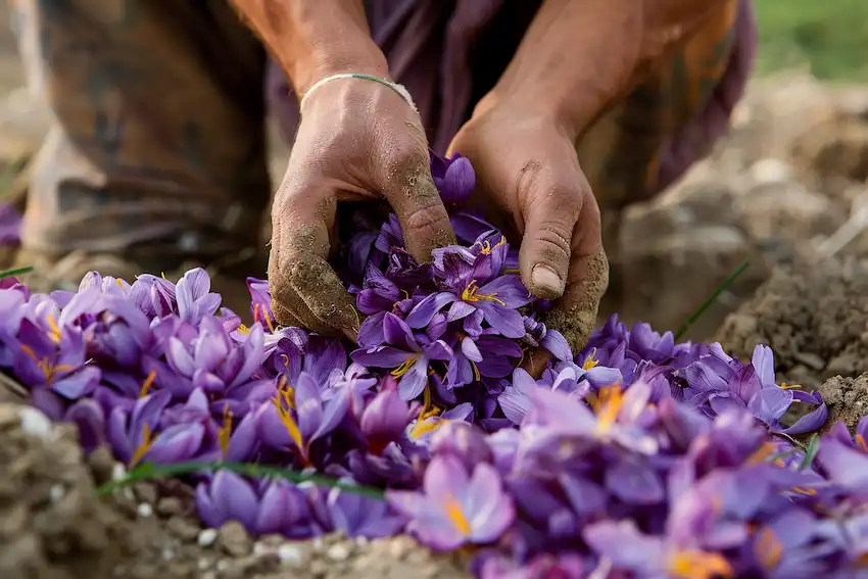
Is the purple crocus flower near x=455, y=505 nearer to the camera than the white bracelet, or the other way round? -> The purple crocus flower.
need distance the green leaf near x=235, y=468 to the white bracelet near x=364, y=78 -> 11.5 in.
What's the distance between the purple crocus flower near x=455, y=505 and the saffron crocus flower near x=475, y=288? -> 6.2 in.
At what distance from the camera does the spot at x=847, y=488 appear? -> 24.1 in.
